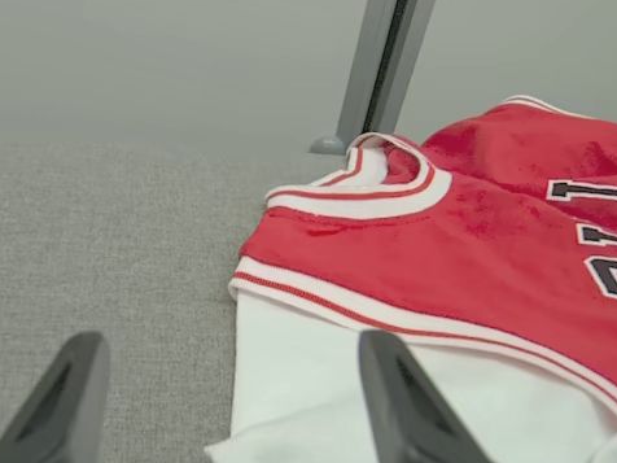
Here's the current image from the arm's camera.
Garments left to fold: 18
**Question:** Depth-wise, how much farther is the spot at pixel (542, 22) than the spot at (325, 457)? Give it in centimeters. Digits only.
**Answer:** 53.6

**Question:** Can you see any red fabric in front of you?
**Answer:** Yes, there is red fabric in view.

**Question:** Where along the depth axis is the spot at pixel (392, 424), counting from the camera? Give it in centimeters. Digits only.
**Answer:** 8.7

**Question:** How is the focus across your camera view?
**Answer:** The scene is fairly sharp, but the gripper fingers close to the camera are blurry.

**Question:** Which is nearer to us in this shot, the spot at pixel (173, 245) or the spot at pixel (320, 1)?
**Answer:** spot at pixel (173, 245)

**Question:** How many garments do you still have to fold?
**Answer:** 18 garments

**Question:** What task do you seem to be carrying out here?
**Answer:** I seem to be handling clothing laid out on a flat surface, perhaps to fold or arrange it.

